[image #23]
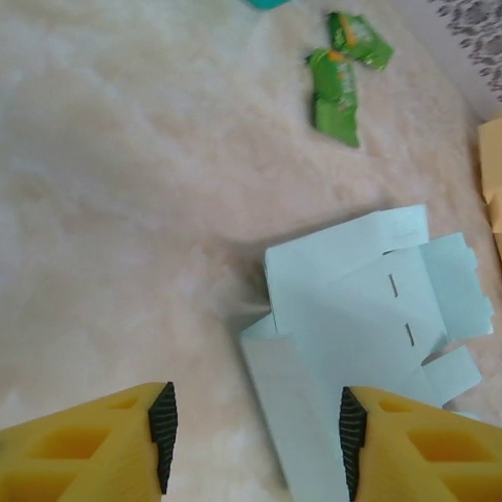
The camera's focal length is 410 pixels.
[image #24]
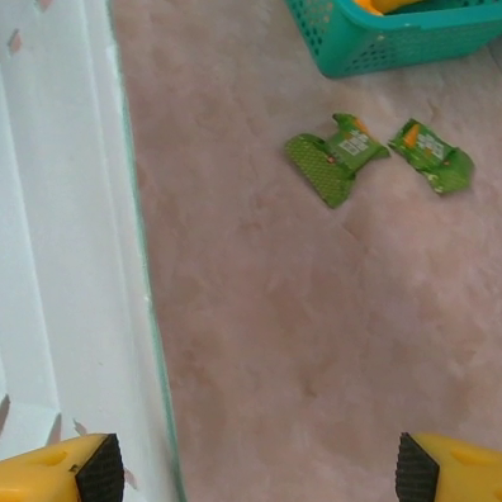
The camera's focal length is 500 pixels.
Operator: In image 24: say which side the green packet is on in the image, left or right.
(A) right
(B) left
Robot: A
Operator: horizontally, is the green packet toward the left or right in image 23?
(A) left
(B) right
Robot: B
